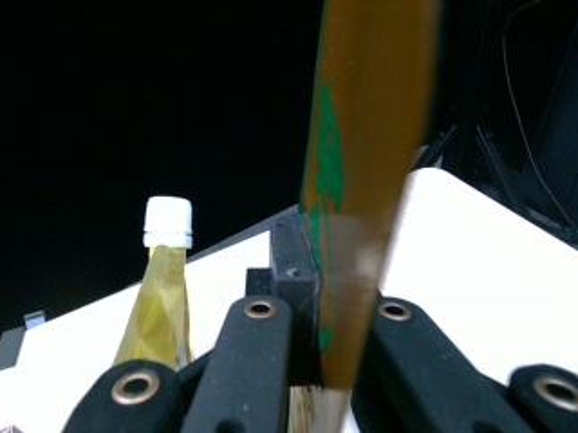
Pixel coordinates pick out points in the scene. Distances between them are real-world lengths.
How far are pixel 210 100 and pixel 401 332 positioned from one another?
754mm

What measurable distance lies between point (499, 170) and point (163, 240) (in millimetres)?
1300

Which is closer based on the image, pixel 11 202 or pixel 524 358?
pixel 524 358

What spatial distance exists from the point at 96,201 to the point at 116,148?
0.119 metres

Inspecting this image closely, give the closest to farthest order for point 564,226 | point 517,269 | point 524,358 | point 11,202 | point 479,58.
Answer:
point 524,358 < point 517,269 < point 11,202 < point 479,58 < point 564,226

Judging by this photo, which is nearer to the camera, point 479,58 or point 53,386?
point 53,386

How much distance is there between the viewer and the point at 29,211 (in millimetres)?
713

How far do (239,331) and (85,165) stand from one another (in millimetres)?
761

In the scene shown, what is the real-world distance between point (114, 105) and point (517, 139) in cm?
113.8

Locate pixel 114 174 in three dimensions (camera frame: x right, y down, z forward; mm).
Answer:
(-343, -84, 751)

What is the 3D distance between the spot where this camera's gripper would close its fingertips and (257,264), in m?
0.301

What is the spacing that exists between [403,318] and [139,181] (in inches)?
31.07

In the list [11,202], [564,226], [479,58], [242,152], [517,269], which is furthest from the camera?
[564,226]

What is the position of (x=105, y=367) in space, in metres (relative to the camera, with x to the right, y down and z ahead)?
(-0.161, 0.132, 0.333)

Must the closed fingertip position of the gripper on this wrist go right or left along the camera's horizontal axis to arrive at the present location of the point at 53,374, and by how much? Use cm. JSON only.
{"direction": "left", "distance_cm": 21.0}

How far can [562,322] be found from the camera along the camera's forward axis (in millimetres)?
327

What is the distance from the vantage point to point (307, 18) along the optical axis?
76.1cm

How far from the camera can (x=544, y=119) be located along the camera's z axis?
1148mm

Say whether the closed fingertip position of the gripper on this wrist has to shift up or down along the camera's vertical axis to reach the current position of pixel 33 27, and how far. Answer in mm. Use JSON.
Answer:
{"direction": "up", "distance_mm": 288}

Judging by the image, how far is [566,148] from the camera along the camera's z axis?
3.739ft

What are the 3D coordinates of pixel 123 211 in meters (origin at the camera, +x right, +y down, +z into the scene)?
(-0.346, -0.010, 0.801)

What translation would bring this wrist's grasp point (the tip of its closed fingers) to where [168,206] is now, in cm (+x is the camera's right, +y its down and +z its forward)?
(-5.4, -1.1, 5.5)

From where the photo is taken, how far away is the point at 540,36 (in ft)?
3.466

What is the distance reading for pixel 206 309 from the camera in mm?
371

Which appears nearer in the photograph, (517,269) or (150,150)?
(517,269)

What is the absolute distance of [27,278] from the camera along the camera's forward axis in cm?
78.2

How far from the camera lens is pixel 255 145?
2.822 ft
